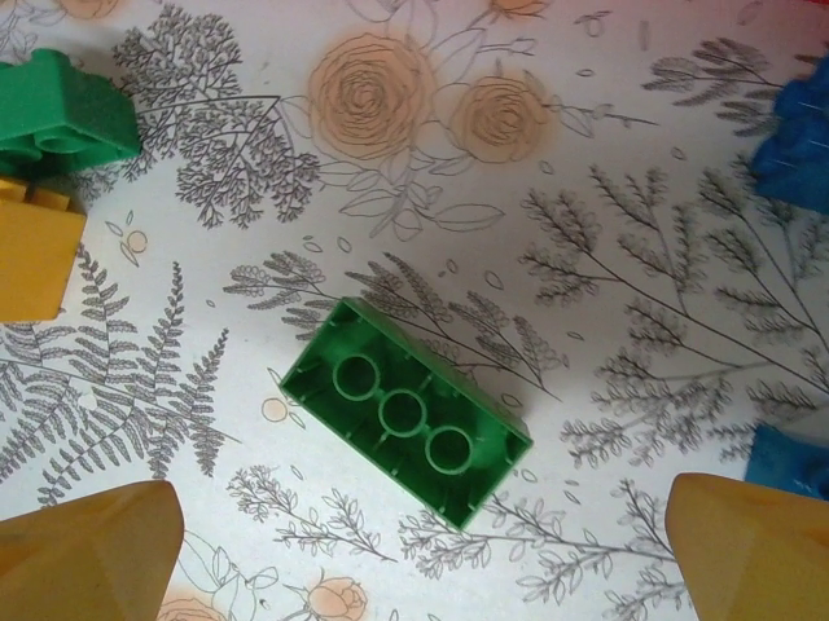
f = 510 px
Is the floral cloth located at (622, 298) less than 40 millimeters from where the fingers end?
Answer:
no
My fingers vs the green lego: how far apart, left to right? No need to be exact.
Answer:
The side offset from the fingertips to the green lego works out to 5 millimeters to the left.
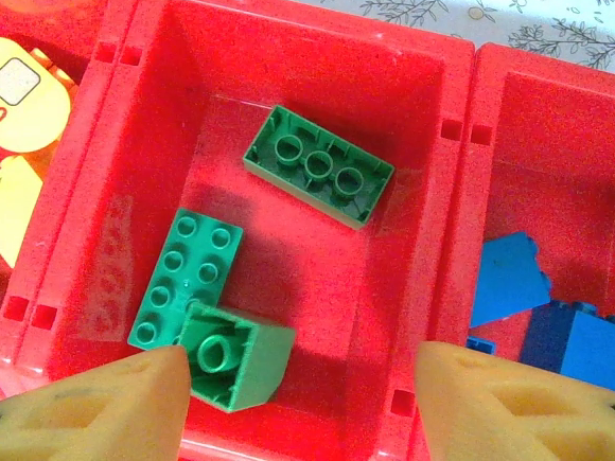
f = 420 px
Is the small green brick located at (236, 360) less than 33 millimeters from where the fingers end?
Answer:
no
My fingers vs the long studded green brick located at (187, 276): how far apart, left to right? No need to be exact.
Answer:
The side offset from the fingertips to the long studded green brick located at (187, 276) works out to 49 millimeters to the left.
